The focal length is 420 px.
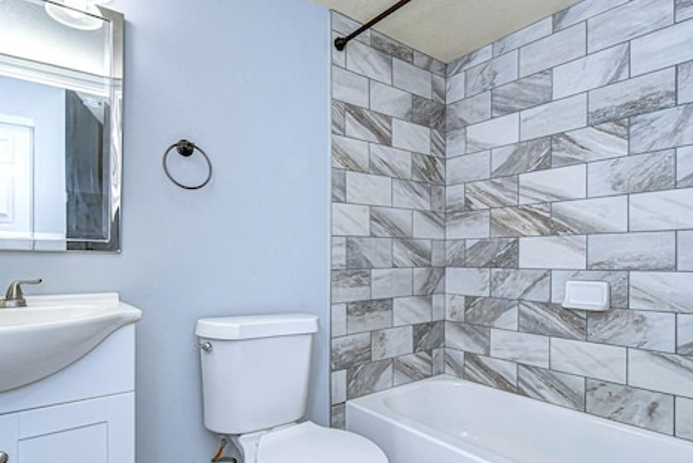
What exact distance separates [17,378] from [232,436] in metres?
0.82

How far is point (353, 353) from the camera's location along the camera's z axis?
2.09 meters

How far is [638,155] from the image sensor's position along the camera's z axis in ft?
5.81

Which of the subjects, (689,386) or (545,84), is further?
(545,84)

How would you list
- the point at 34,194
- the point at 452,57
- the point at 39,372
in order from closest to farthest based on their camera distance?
the point at 39,372 → the point at 34,194 → the point at 452,57

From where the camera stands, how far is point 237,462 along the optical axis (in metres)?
1.71

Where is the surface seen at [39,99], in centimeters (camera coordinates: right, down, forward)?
(-101, -43, 139)

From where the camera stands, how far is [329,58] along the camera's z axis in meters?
2.08

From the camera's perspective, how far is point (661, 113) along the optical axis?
1.72 metres

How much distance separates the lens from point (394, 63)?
2340mm

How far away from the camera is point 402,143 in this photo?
7.71 ft

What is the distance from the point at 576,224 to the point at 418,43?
4.20 feet

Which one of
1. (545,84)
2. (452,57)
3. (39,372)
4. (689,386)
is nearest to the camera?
(39,372)

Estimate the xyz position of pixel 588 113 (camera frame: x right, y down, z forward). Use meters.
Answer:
(1.09, -0.53, 1.94)

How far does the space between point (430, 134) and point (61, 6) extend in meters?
1.82

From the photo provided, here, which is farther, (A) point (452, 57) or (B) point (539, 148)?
(A) point (452, 57)

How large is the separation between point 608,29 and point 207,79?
1.75m

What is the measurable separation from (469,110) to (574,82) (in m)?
0.58

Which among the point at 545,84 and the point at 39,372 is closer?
the point at 39,372

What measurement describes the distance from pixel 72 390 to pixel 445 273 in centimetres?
196

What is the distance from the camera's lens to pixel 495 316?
89.0 inches

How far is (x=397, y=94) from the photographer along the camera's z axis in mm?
2346

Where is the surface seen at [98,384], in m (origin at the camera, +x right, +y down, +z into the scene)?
(-0.67, 0.41, 1.11)
